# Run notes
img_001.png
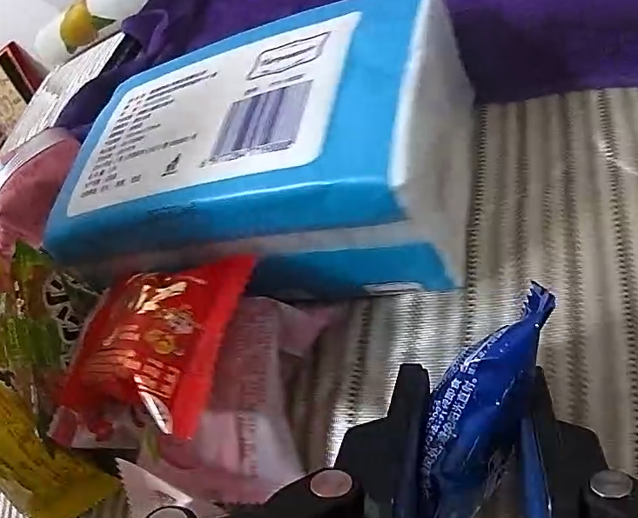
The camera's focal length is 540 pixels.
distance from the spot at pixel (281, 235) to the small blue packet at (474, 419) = 7.8 cm
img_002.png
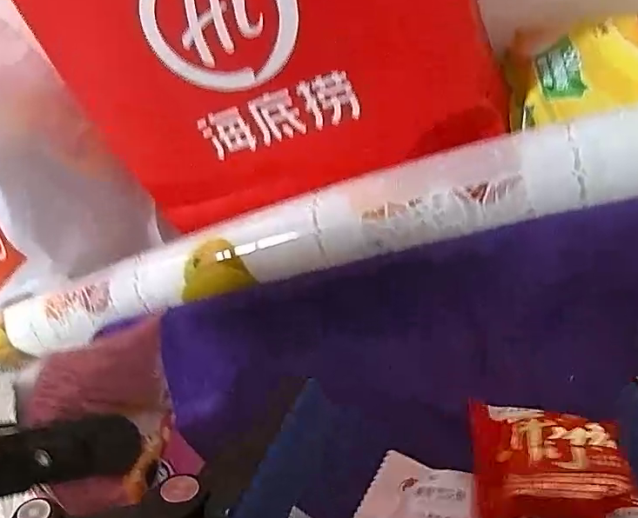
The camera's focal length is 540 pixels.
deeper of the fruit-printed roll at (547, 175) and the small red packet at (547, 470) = The fruit-printed roll
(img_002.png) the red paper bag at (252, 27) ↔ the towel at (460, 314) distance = 16.6 cm
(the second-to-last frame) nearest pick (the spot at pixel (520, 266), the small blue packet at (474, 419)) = The small blue packet at (474, 419)
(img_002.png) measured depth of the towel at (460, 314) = 23.0 cm
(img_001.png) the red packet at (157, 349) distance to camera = 13.8 cm
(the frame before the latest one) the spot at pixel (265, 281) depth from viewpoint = 17.4 cm
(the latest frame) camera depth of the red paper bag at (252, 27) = 23.9 cm
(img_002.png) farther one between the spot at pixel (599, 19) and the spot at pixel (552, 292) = The spot at pixel (599, 19)
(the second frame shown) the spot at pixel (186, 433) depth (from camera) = 27.7 cm
